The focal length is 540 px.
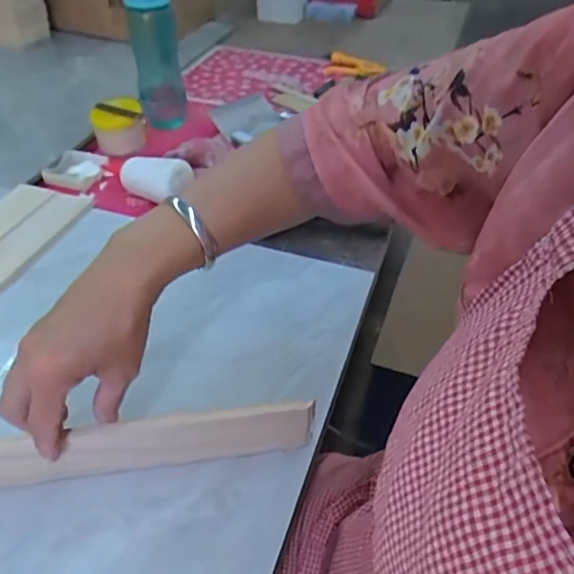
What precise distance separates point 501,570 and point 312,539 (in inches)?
13.89

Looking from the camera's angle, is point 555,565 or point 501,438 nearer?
point 555,565

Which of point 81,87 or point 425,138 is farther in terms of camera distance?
point 81,87

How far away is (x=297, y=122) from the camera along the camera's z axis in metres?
0.396

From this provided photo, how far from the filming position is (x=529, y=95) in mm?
282

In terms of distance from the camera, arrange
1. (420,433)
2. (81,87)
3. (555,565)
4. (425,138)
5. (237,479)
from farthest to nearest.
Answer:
1. (81,87)
2. (237,479)
3. (425,138)
4. (420,433)
5. (555,565)

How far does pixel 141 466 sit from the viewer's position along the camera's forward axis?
0.436m

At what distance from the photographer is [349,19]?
52.61 inches

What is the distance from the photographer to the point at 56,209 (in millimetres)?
713

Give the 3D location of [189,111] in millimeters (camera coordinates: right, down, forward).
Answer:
(-174, -315, 966)

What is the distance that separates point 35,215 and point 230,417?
1.444ft

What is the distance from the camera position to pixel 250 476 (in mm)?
442

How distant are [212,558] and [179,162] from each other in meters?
0.510

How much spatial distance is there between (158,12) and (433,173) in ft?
2.117

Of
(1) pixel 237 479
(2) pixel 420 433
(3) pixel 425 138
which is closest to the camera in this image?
(2) pixel 420 433

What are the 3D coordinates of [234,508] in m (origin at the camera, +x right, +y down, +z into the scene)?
(-0.041, 0.174, 0.421)

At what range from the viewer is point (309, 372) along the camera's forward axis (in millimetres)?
518

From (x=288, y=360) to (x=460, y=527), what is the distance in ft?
1.140

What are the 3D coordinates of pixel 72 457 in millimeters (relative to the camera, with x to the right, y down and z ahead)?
(-165, 131, 413)

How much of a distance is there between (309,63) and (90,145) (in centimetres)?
52.7

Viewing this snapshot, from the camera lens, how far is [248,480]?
43.9 centimetres

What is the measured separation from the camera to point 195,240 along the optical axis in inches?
14.88

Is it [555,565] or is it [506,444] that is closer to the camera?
[555,565]
